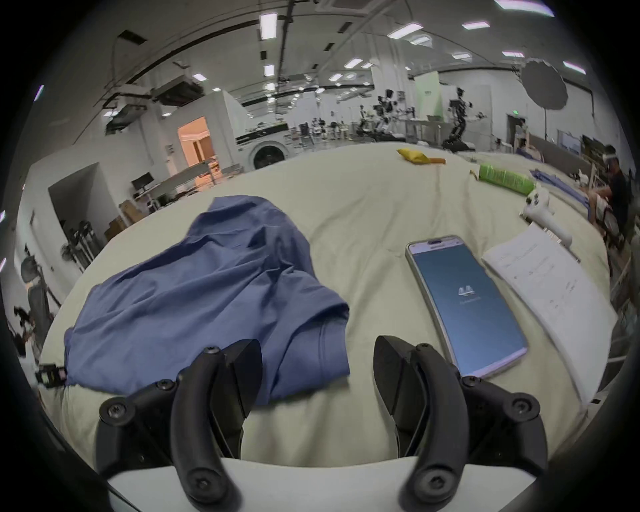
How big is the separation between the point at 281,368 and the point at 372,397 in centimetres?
7.7

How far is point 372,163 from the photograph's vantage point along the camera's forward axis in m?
0.52

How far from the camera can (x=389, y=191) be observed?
32.9 centimetres

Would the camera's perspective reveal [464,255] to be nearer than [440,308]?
No

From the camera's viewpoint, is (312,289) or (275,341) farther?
(312,289)

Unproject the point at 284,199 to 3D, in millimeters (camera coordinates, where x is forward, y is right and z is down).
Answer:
(391, -76, -122)

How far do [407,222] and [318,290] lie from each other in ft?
0.51

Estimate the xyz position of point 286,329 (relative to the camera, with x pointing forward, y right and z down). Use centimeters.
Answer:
(16.1, -3.1, 6.6)

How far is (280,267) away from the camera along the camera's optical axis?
226 mm

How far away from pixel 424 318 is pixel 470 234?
0.477ft

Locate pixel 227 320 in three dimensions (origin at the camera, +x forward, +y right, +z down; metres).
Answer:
(0.183, -0.102, 0.070)

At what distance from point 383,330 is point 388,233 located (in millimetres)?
133

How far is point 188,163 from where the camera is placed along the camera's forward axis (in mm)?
5202

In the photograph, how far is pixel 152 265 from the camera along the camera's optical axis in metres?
0.26

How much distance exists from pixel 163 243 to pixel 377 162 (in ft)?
2.10

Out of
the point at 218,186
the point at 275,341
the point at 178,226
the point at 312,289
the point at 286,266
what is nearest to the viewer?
the point at 275,341

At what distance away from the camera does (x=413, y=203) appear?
279 millimetres

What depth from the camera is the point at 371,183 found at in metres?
0.38

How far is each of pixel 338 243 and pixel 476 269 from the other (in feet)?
0.52

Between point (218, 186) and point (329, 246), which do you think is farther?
point (218, 186)

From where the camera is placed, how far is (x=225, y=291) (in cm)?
22.1

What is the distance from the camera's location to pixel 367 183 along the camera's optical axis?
0.38 metres

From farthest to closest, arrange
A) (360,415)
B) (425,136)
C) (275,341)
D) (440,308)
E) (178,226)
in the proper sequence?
(425,136), (178,226), (275,341), (440,308), (360,415)
